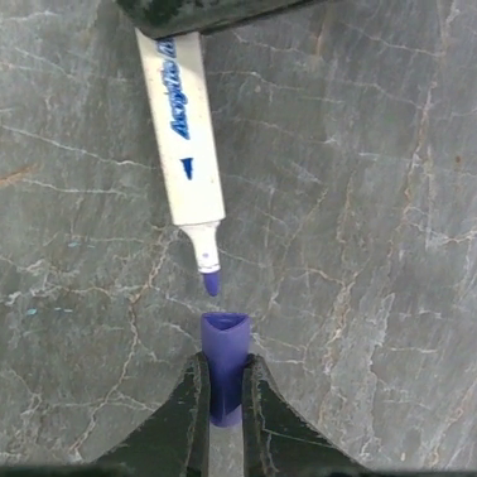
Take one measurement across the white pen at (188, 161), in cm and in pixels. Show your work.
Actual span ≈ 1.3 cm
Opposite edges: (162, 165), (217, 157)
Span in pixels = √((217 - 162)² + (165 - 157)²) = 56 px
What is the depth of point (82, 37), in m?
0.120
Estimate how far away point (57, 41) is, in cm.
11.8
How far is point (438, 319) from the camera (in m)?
0.213
